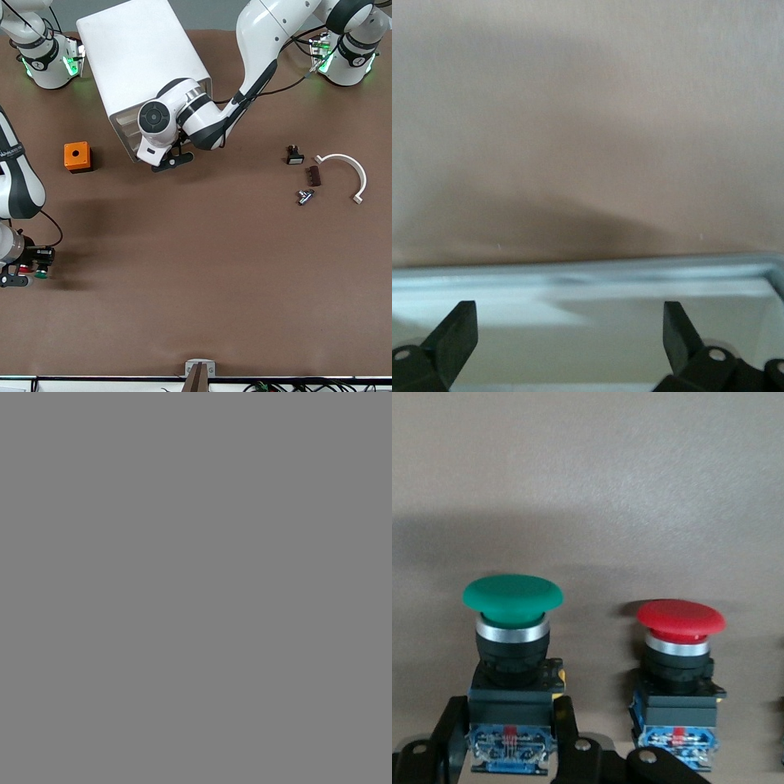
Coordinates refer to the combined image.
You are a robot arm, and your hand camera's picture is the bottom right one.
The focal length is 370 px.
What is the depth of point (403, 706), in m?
0.204
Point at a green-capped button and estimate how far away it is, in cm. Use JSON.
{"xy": [514, 596], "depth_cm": 14.5}
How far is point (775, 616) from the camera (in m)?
0.183
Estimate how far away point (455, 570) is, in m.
0.188
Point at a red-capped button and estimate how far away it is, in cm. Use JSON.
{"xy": [679, 621], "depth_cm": 16.0}
